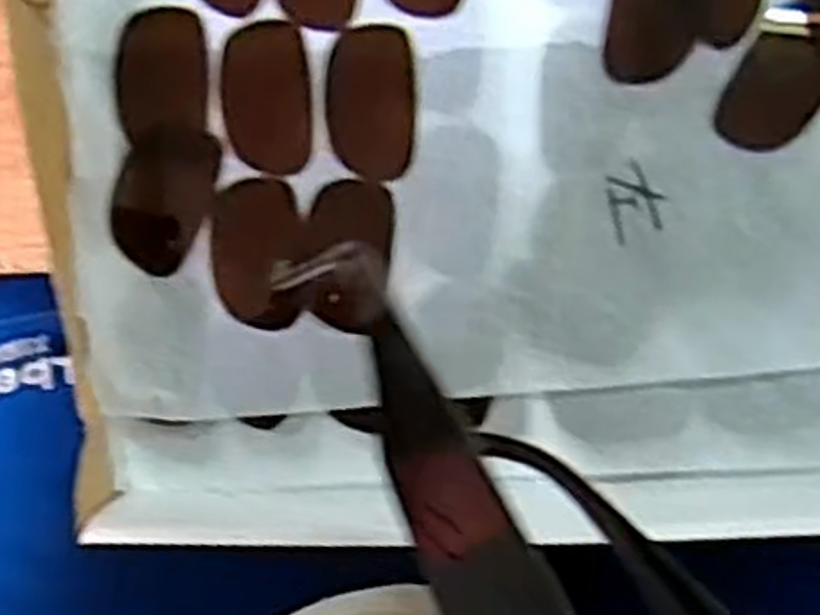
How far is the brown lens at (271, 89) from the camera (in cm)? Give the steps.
Edges: (261, 22), (270, 175)
Real size ≈ 5.2 cm
Size in the image = √((270 - 261)² + (175 - 22)²) = 153 px
Focal length ≈ 1180 px
Distance = focal length · real size / size in the image = 1180 · 5.2 / 153 = 40.1 cm
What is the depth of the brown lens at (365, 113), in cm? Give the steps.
Edges: (372, 26), (372, 181)
Real size ≈ 5.3 cm
Size in the image = 181 - 26 = 155 px
Distance = focal length · real size / size in the image = 1180 · 5.3 / 155 = 40.3 cm
